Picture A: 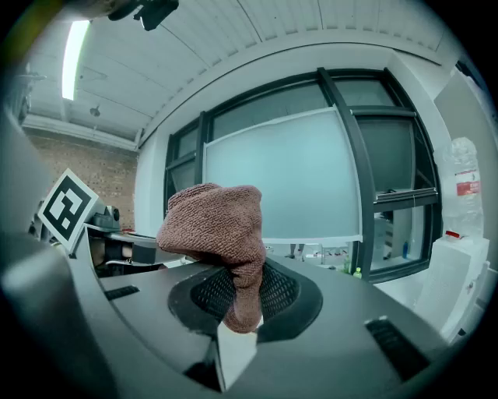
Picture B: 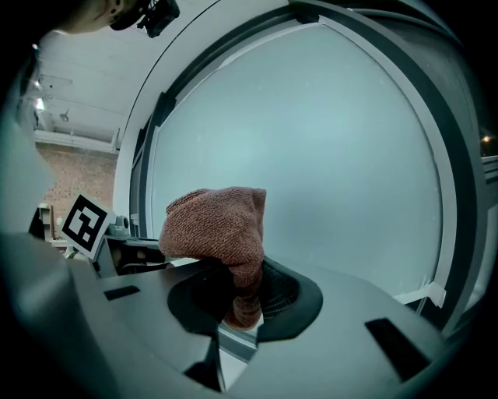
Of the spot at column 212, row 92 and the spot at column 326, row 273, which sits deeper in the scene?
It would be the spot at column 212, row 92.
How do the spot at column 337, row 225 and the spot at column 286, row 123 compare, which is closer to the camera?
Pretty sure it's the spot at column 337, row 225.
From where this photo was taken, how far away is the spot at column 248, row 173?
0.37 metres or so.
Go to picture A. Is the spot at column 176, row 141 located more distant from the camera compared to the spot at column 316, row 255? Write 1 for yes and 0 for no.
1
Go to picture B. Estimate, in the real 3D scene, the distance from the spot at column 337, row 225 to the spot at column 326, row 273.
About 0.13 metres.
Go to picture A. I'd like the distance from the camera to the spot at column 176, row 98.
I'd say 1.26 metres.
